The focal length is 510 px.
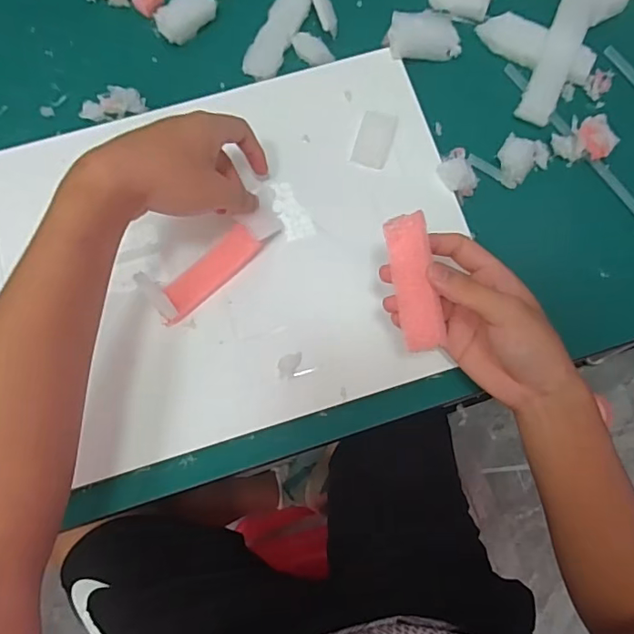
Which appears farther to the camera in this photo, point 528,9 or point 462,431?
point 462,431

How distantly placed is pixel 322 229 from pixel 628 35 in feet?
1.144

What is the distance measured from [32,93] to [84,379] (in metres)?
0.330

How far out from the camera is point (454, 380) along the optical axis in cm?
39.4

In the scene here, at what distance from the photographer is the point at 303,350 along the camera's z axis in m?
0.407

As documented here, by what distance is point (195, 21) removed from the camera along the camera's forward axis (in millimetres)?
517

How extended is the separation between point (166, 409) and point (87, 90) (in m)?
0.307

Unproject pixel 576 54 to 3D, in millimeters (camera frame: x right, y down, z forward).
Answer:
(233, -229, 467)

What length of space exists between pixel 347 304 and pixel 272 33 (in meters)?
0.270

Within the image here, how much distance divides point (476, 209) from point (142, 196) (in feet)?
0.900

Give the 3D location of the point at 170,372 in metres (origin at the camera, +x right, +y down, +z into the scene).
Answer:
(-0.114, 0.047, 0.411)

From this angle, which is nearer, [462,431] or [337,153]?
[337,153]

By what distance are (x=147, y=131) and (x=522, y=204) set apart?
12.07 inches

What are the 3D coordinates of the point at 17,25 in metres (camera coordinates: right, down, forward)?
(-0.275, -0.265, 0.538)

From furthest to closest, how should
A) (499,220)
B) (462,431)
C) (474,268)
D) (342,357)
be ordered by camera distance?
(462,431)
(499,220)
(342,357)
(474,268)

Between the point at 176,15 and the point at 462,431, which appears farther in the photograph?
the point at 462,431

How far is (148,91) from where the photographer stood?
503 mm

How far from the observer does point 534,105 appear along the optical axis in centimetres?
46.2

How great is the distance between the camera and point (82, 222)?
0.996ft

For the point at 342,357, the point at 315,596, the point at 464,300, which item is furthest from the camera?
the point at 315,596

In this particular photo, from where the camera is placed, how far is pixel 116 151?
0.319 m

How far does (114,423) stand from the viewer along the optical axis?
1.301 ft

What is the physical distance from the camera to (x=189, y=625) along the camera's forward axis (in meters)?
0.495
